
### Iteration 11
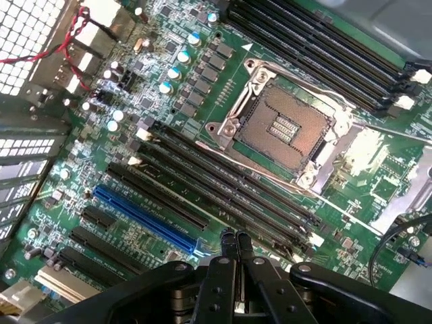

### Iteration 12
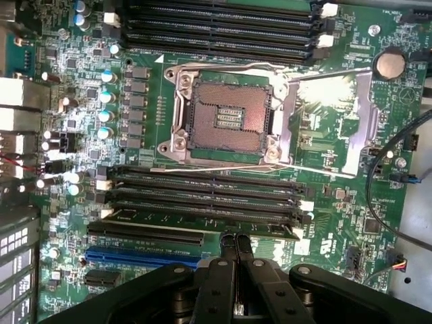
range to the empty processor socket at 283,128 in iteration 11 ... 20.1 centimeters
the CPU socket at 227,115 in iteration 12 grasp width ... 6.0 centimeters
